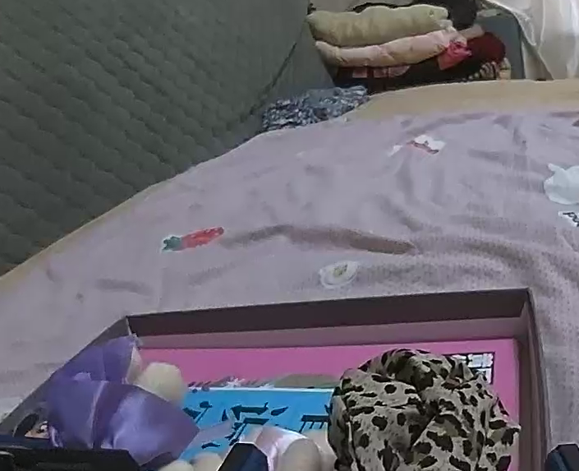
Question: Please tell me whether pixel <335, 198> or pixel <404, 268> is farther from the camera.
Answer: pixel <335, 198>

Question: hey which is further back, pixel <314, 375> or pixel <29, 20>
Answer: pixel <29, 20>

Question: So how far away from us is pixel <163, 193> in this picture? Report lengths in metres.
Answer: approx. 0.808 metres

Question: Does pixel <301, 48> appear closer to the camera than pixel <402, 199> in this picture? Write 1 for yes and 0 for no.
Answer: 0

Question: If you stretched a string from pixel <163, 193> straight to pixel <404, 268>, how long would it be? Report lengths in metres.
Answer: approx. 0.533 metres

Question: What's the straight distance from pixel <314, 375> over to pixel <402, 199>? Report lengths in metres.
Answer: approx. 0.280 metres

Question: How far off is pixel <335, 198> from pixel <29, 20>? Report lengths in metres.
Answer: approx. 0.724 metres

